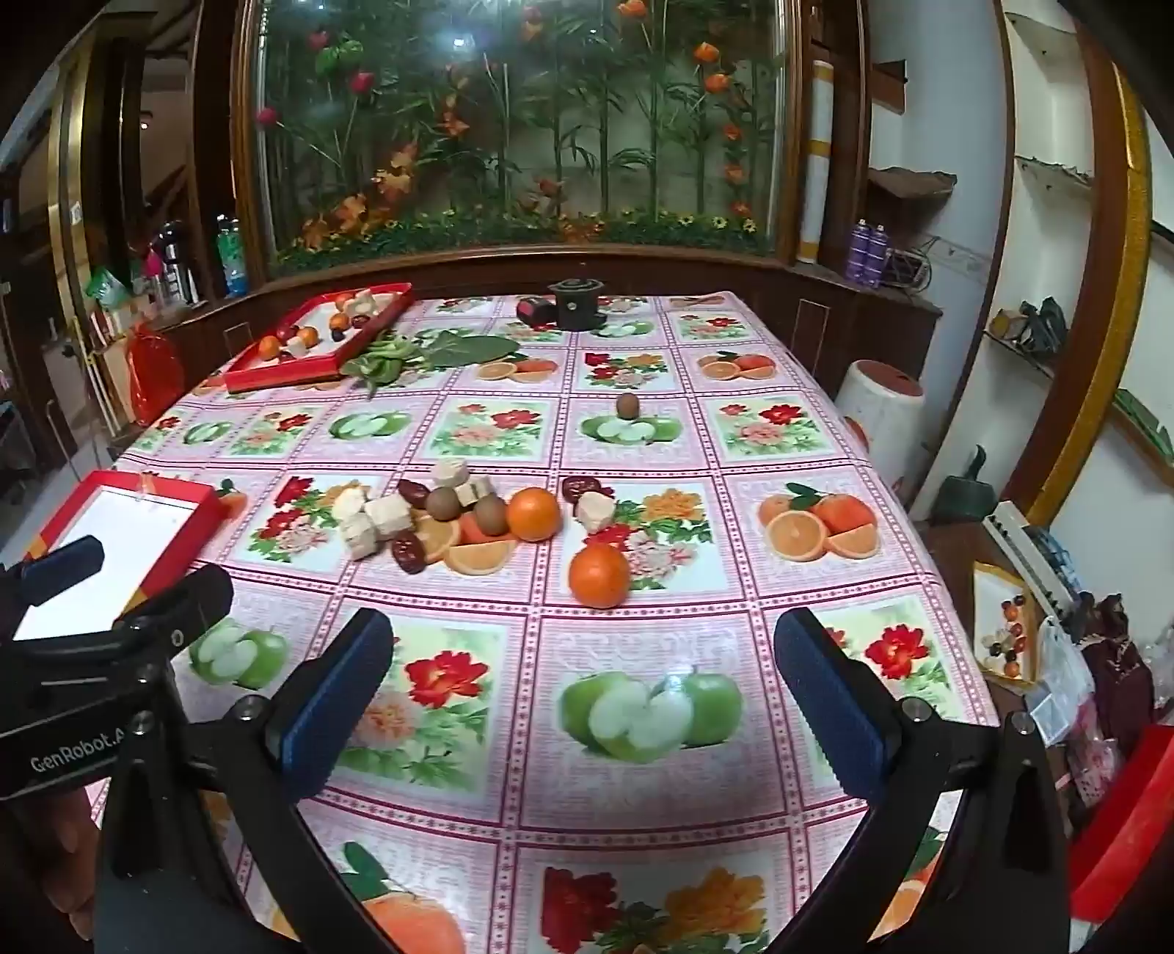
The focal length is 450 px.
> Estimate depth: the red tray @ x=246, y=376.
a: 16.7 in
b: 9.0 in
a
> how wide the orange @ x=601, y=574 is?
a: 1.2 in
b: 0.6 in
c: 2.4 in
a
